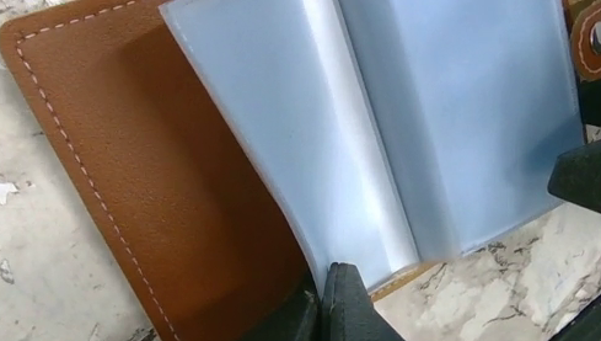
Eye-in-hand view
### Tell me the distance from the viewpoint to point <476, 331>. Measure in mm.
Around 185 millimeters

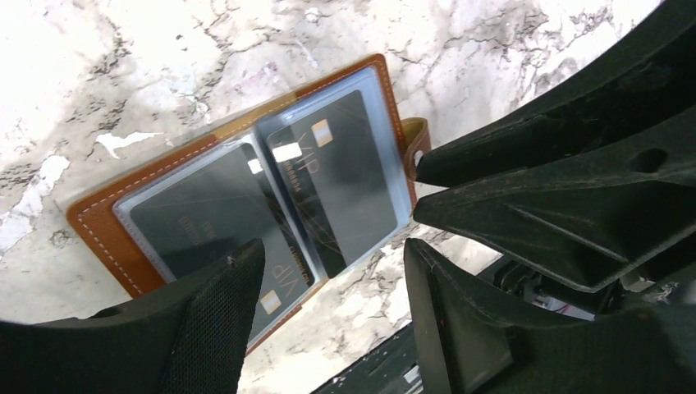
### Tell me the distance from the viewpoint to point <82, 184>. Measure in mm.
Around 125 millimeters

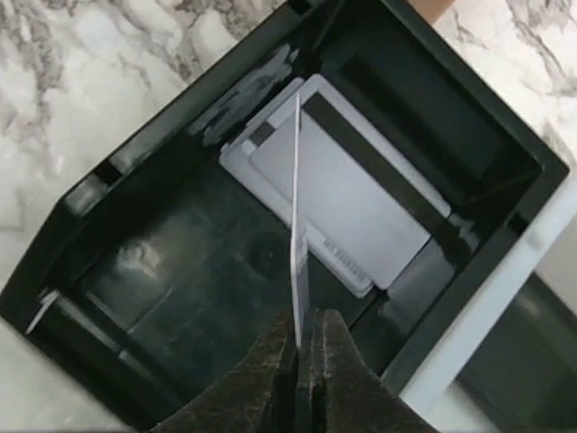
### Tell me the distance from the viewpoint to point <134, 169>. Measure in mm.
Around 204 millimeters

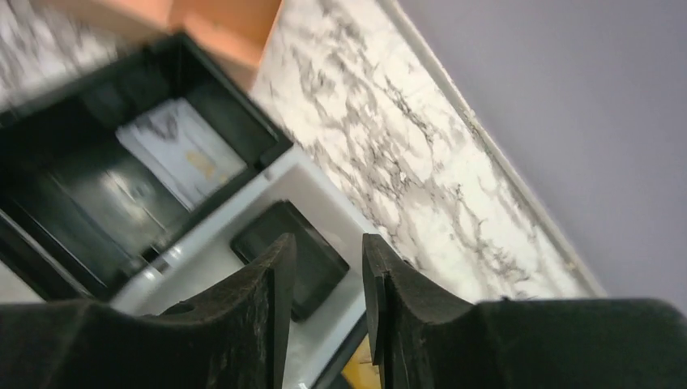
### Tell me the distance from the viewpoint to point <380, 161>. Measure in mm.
Around 390 millimeters

